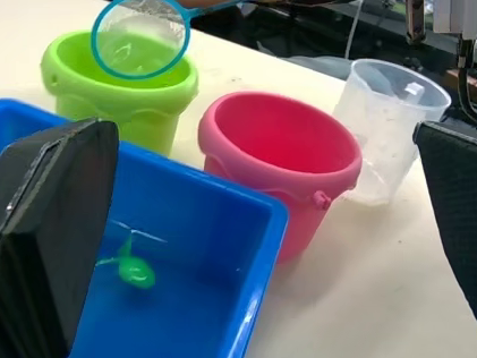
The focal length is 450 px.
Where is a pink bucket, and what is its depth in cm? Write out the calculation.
Position in the image: (252, 127)
Opposite edges: (231, 94), (326, 211)
Size in the image = sqrt((326 - 231)**2 + (211 - 94)**2) = 151 px
Real size ~ 10.7 cm
Depth = focal length * real size / size in the image = 450 * 10.7 / 151 = 31.9 cm
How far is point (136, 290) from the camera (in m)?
0.251
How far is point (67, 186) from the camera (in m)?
0.070
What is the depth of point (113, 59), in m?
0.325
